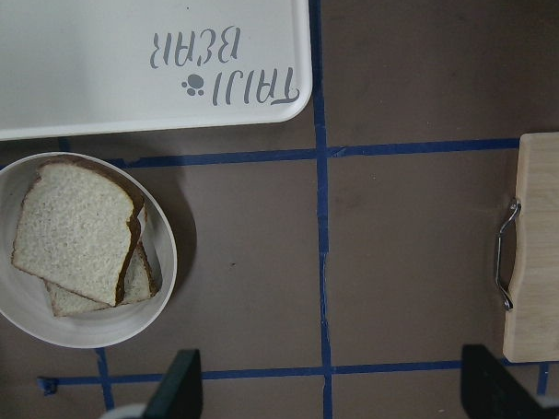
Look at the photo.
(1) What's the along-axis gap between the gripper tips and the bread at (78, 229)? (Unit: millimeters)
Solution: 228 mm
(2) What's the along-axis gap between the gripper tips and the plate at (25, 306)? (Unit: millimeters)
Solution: 256 mm
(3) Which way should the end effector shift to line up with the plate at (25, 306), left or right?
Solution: Left
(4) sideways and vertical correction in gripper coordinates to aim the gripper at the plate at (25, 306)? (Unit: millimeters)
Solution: Left: 285 mm, down: 72 mm
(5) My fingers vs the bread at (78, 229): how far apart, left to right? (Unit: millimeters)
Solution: Left: 212 mm
